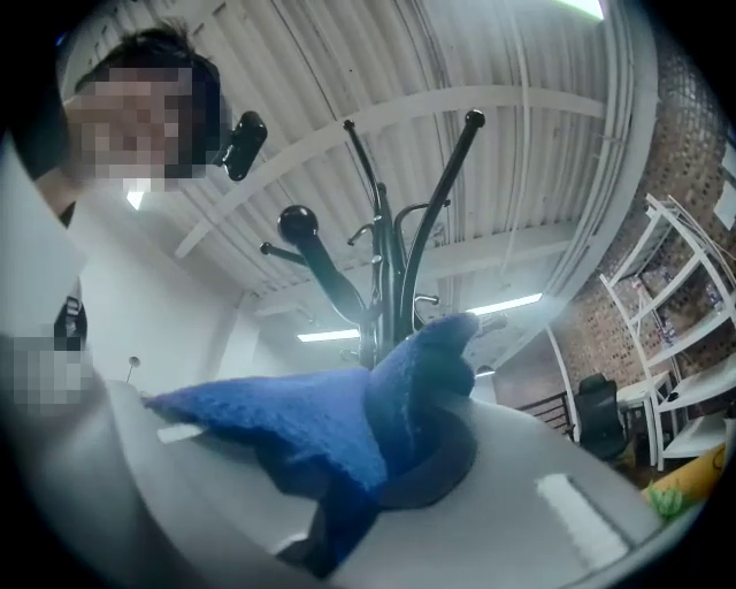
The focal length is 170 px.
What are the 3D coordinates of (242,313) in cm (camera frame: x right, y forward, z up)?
(-228.9, 265.4, -41.1)

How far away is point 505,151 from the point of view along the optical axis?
3.662ft

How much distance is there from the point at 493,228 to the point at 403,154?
1422 mm

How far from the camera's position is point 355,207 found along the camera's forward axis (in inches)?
67.30

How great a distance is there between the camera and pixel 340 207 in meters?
1.71

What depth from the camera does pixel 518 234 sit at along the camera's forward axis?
1.76m

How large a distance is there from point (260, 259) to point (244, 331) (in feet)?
4.53

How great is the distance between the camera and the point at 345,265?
2402mm

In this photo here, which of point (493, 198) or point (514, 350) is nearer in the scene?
point (493, 198)

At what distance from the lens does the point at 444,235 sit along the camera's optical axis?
6.468 ft

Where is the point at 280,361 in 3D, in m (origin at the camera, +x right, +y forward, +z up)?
(-1.982, 3.365, -1.549)

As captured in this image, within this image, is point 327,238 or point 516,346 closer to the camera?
point 327,238

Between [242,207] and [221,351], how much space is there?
7.365 ft

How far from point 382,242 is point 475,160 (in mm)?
1787

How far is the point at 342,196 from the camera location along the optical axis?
63.15 inches

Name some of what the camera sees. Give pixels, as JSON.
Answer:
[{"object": "cloth", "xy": [335, 433]}, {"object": "pole", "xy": [386, 287]}]

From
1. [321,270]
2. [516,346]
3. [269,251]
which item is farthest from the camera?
[516,346]

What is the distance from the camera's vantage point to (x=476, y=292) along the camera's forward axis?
2866mm
